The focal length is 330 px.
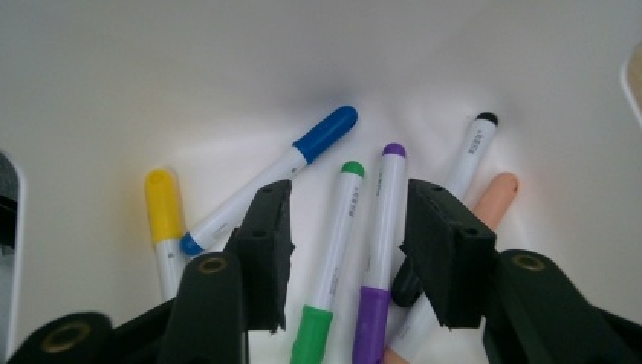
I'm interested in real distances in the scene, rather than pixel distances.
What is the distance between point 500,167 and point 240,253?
19.4 centimetres

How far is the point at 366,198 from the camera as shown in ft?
0.708

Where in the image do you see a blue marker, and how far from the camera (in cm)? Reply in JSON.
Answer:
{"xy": [303, 156], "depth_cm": 20.3}

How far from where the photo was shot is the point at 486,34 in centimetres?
16.8

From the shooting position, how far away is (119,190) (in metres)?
0.185

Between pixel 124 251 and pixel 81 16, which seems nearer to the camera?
pixel 81 16

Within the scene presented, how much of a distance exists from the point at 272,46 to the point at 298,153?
0.065 m

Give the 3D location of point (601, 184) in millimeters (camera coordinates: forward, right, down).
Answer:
(155, 131, 1)

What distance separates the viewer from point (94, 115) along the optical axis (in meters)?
0.157

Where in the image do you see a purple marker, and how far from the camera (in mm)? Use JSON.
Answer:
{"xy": [382, 228], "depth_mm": 199}

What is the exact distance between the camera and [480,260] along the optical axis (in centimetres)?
7.6

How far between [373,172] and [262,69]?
0.313ft

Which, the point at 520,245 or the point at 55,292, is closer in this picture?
the point at 55,292

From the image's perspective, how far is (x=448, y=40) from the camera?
17.2 centimetres

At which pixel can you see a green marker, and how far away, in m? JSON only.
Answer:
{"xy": [338, 245], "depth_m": 0.201}

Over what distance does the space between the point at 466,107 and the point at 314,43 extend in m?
0.114

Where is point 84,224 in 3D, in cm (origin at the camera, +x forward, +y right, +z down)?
(15.6, -11.2, 2.0)

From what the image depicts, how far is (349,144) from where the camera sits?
0.721 feet

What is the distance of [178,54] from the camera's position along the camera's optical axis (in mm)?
152

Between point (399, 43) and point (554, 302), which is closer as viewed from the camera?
point (554, 302)
